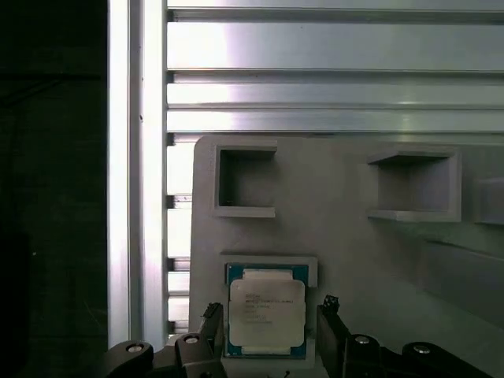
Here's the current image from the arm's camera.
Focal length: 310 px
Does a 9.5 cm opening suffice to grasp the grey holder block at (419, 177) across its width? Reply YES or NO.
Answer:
YES
